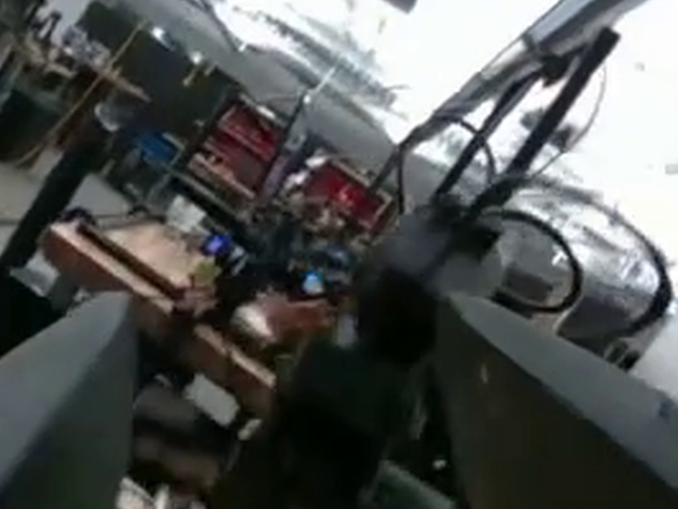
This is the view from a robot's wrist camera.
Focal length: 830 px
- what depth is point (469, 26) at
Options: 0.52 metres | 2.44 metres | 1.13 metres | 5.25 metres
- 5.25 metres
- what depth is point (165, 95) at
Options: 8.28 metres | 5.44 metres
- 5.44 metres
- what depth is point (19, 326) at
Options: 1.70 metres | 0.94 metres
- 1.70 metres
